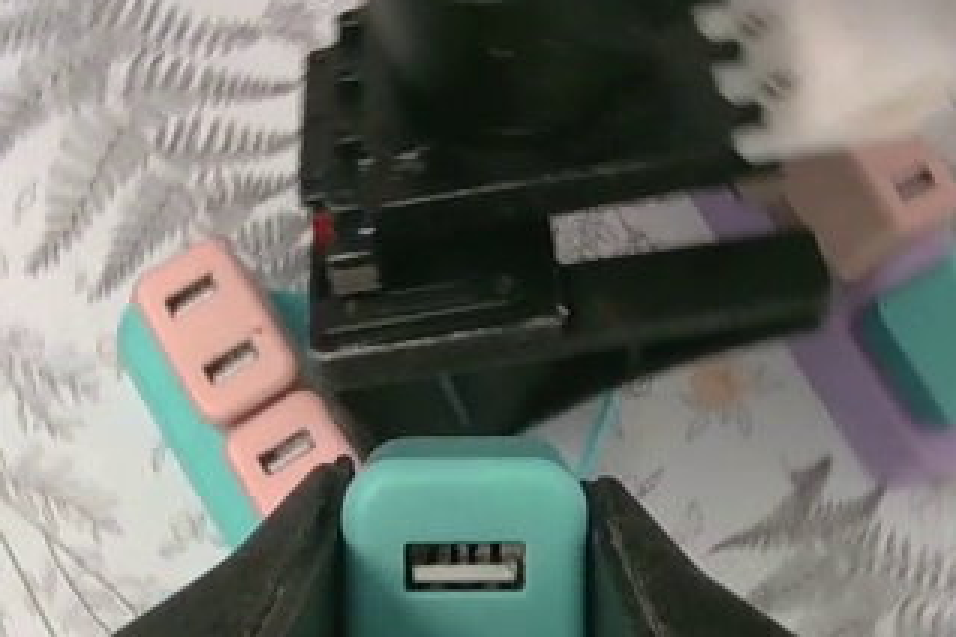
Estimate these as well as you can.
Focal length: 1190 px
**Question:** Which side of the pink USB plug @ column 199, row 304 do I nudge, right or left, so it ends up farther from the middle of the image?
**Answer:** Right

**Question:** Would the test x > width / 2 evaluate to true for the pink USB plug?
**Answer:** No

